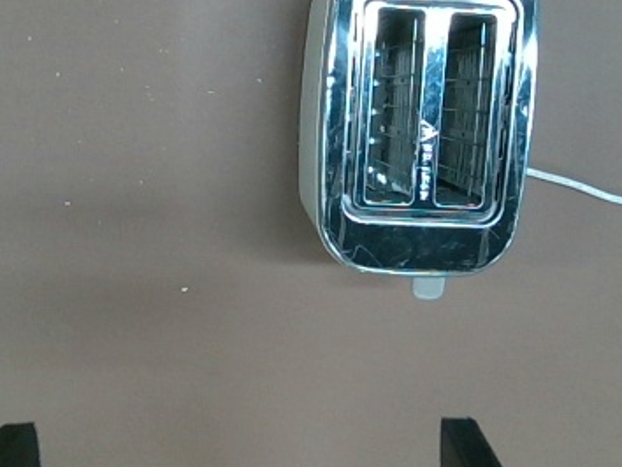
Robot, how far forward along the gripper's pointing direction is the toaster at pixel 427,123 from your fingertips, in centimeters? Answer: Roughly 33.0 cm.
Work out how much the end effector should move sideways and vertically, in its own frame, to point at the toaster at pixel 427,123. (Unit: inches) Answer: Move 4.5 in to the right and 2.6 in up.
